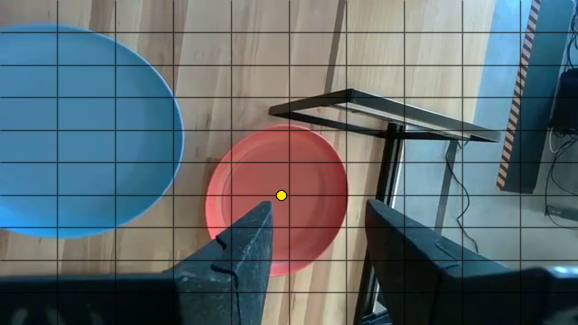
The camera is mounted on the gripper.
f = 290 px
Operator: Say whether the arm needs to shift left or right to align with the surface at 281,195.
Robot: left
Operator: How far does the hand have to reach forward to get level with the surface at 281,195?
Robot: 10.4 in
